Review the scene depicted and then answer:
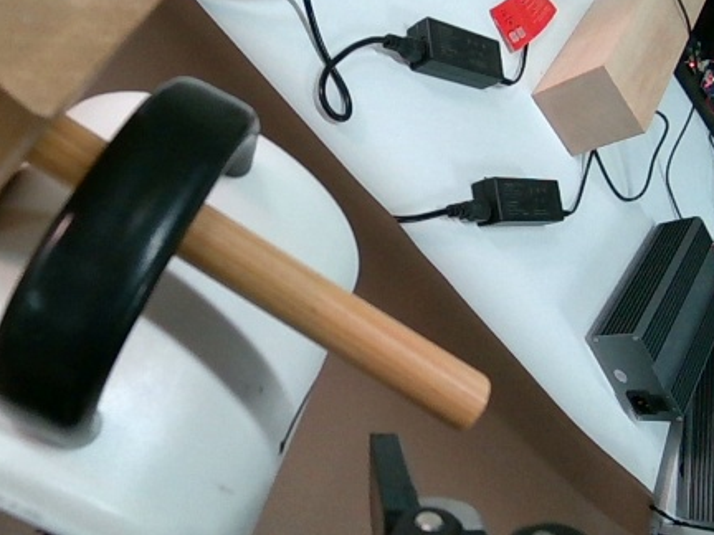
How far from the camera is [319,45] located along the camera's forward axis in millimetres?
542

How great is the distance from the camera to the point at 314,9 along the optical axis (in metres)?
0.548

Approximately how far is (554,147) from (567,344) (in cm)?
22.5

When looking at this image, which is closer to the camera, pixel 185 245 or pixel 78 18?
pixel 78 18

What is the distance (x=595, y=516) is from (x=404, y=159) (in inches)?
16.24

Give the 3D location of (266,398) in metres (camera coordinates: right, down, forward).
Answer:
(-0.018, 0.026, 0.129)

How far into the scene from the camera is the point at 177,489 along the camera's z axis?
0.112 m

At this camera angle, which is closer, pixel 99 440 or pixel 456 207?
pixel 99 440

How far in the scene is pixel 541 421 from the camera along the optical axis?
0.647 m

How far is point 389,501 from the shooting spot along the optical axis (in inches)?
5.09

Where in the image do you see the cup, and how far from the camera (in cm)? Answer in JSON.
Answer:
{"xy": [195, 436], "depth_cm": 11.5}

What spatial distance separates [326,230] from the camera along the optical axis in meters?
0.140

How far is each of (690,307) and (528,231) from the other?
23.4 centimetres

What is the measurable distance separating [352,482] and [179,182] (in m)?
0.441

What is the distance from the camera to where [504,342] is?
25.12 inches

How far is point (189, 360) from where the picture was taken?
115 mm

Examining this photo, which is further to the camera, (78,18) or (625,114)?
(625,114)

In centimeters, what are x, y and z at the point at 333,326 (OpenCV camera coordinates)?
(-0.4, 0.9, 9.7)
